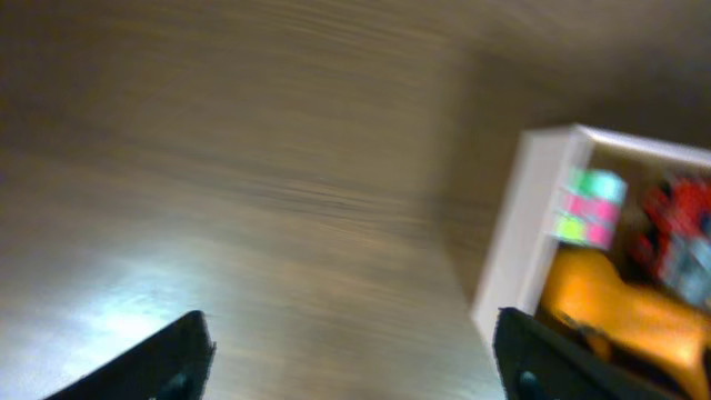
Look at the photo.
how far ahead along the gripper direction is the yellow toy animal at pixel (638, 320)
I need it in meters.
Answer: 0.140 meters or so.
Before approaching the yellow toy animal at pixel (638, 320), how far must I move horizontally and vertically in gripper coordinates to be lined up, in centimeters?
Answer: It's 22.0 centimeters right and 13.5 centimeters down.
